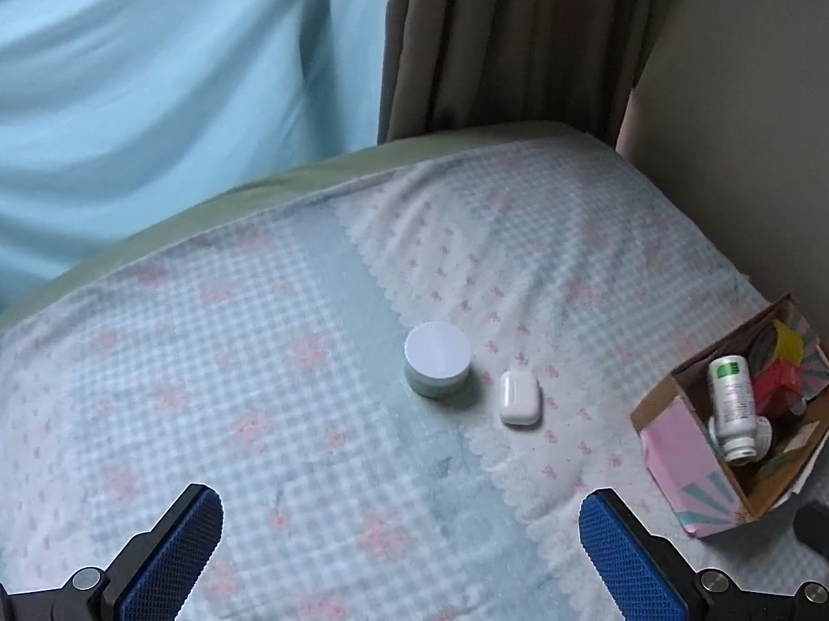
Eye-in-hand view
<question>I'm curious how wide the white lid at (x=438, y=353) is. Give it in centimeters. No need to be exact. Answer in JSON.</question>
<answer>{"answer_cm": 7}</answer>
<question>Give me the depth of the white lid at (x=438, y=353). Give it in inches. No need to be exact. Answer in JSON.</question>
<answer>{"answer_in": 17}</answer>
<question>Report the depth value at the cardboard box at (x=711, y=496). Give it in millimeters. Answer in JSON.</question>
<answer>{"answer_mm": 317}</answer>
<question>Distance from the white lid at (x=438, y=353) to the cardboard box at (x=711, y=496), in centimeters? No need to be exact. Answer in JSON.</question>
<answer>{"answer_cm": 31}</answer>
